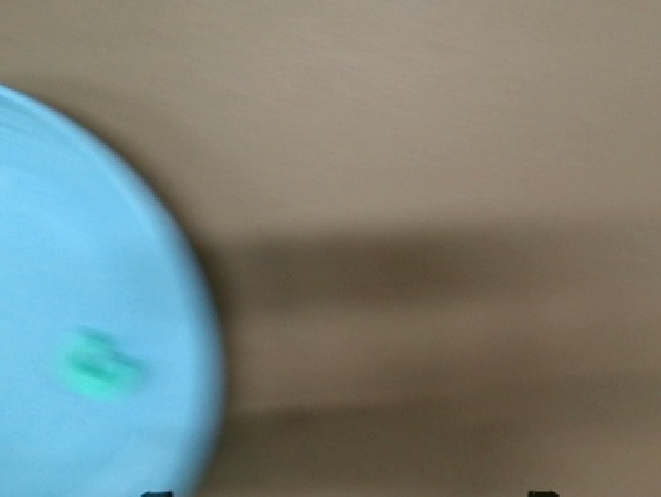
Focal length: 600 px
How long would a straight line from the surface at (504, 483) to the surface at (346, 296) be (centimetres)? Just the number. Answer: 10.3
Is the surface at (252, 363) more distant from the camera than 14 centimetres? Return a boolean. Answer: true
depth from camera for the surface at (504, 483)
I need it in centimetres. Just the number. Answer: 23.6
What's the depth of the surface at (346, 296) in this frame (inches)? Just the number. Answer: 9.0
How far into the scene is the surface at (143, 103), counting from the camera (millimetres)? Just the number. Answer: 224
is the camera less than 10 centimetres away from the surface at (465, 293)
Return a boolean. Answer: false
